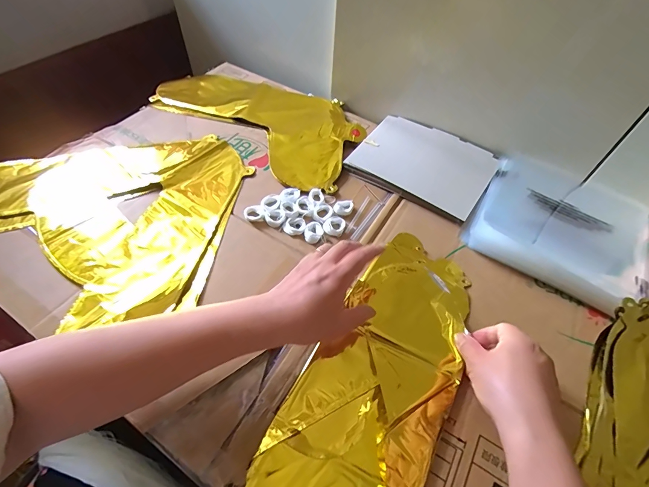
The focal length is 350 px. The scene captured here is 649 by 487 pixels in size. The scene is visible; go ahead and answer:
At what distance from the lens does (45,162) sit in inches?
20.95

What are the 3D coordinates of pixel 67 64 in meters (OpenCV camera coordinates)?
(-0.608, -0.425, 0.819)

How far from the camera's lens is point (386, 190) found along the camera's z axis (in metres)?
0.536

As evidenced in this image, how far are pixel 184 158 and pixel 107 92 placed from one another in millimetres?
610

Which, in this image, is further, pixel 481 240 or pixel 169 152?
pixel 169 152

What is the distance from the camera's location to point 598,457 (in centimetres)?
32.6

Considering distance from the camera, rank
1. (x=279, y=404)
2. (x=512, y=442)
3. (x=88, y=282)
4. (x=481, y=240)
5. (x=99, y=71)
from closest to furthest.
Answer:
(x=512, y=442) < (x=279, y=404) < (x=88, y=282) < (x=481, y=240) < (x=99, y=71)

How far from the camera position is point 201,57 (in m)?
1.021

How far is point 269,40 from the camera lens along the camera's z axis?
112.2 cm

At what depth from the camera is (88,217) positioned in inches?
18.37

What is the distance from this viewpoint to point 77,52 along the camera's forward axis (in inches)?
32.49

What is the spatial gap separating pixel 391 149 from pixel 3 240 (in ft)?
1.854

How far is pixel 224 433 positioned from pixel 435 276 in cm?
29.1

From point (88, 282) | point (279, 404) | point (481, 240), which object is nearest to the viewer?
point (279, 404)

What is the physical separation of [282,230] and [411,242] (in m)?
0.176

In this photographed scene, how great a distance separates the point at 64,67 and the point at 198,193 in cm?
62.3

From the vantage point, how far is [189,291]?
408 mm

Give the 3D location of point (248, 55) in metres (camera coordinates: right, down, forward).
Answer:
(-0.252, -0.627, 1.151)

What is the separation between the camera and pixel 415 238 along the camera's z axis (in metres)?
0.475

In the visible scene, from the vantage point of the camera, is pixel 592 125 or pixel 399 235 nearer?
pixel 399 235

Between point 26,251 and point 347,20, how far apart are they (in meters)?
0.607

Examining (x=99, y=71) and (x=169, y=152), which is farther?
(x=99, y=71)

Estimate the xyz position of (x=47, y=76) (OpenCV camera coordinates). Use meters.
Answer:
(-0.642, -0.387, 0.801)
